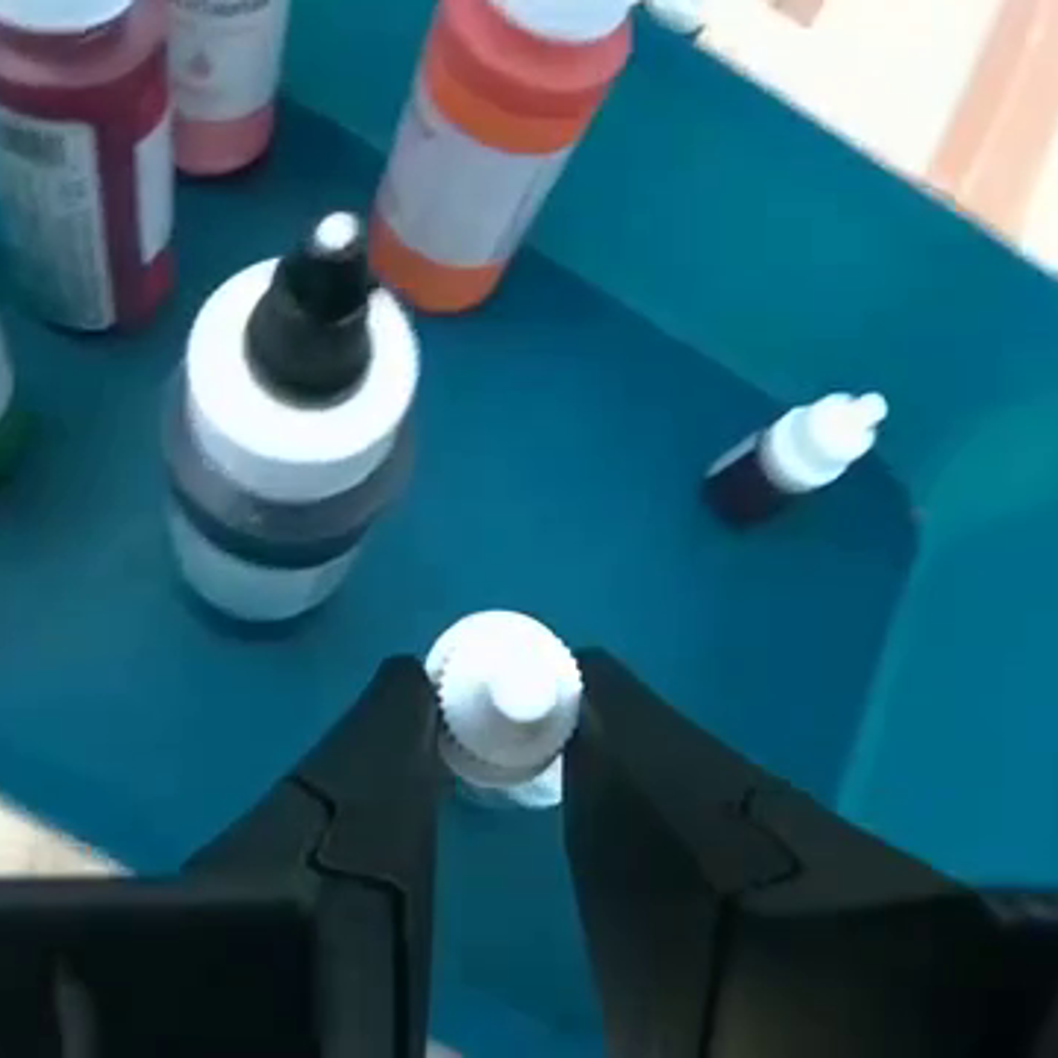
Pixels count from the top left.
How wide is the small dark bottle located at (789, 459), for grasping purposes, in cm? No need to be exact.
Somewhere near 2 cm.

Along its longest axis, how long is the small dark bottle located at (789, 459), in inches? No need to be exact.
2 in or so.

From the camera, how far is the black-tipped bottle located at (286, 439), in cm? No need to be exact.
12 cm, roughly.

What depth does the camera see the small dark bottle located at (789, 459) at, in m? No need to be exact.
Around 0.21 m.

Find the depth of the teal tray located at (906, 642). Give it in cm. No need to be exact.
Close to 24 cm.

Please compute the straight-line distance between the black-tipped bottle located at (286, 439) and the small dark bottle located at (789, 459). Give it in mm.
About 135 mm.

